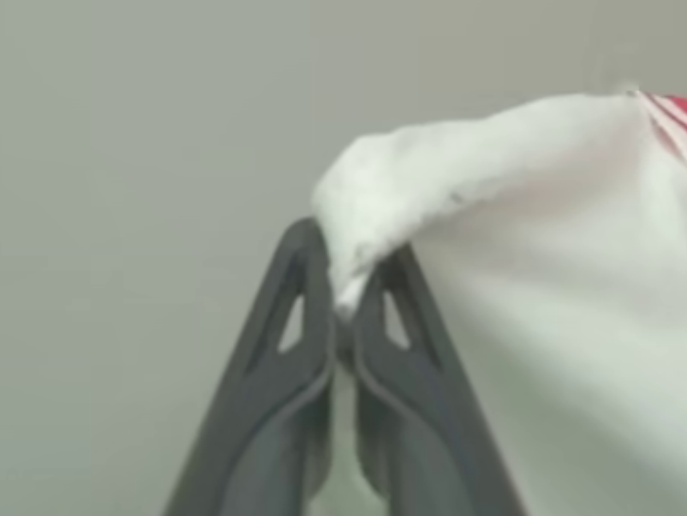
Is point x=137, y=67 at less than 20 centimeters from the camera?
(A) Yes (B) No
(B)

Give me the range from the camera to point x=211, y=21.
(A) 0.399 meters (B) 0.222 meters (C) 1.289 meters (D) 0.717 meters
(A)

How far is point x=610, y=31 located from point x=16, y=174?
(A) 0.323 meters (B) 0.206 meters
(A)

